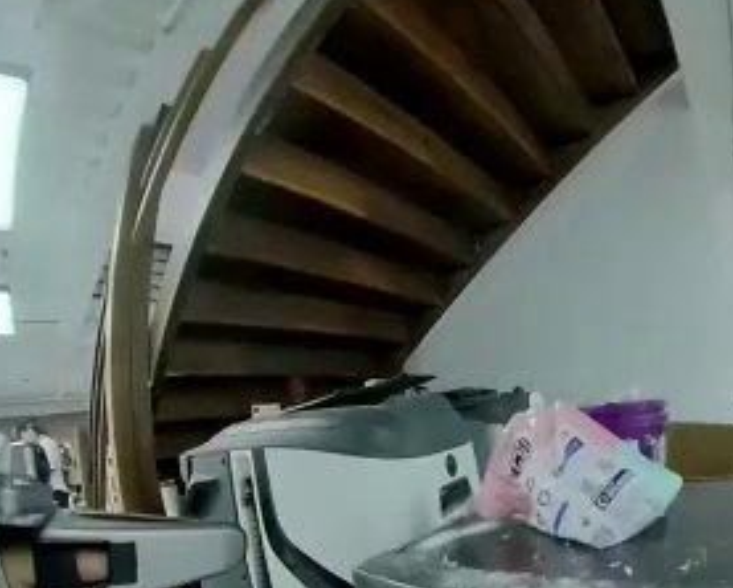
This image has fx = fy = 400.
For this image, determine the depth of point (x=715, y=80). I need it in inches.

about 50.7 in

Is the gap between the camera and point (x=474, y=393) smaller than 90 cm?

no

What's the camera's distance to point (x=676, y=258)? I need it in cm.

about 134.0 cm

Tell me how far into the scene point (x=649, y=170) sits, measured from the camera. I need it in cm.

about 148.9 cm

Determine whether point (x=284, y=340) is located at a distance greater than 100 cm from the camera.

yes

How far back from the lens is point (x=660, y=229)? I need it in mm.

about 1409 mm

